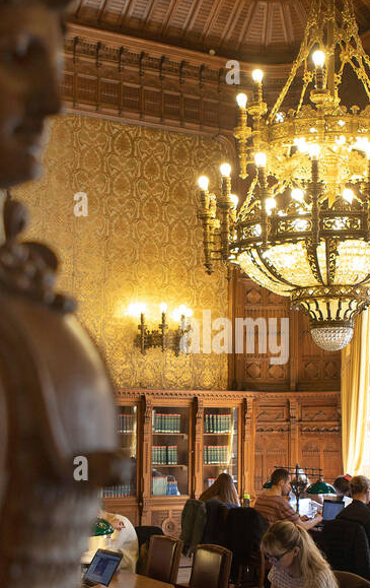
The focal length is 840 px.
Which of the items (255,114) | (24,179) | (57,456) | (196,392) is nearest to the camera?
(57,456)

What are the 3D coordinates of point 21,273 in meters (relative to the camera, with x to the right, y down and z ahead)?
(-0.14, -0.02, 0.75)

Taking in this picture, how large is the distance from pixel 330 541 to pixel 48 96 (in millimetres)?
5739

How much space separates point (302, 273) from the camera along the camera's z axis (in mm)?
5178

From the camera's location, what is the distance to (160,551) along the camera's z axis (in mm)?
5555

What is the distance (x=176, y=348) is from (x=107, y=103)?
3.40 meters

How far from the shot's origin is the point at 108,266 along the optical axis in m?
11.3

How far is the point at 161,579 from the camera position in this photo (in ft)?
18.0

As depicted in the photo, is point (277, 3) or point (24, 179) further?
point (277, 3)

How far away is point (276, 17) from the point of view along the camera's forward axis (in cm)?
1195

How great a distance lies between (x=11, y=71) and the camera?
0.77 meters

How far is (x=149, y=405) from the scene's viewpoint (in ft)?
35.9

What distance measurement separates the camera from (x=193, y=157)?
12076 mm

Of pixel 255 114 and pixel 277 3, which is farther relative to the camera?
pixel 277 3

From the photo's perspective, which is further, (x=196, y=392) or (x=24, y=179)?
(x=196, y=392)

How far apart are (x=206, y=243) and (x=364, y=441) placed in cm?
658

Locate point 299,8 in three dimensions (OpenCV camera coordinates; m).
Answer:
(1.56, -3.81, 11.76)

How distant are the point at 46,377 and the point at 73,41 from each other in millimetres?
11214

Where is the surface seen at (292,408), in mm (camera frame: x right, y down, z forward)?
(1543, 1646, 11900)

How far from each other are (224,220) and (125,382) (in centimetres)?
582

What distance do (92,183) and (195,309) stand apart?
2.17m

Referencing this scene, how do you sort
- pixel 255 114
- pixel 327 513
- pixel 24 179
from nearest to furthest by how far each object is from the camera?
pixel 24 179
pixel 255 114
pixel 327 513

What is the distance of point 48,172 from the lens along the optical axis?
1119 cm
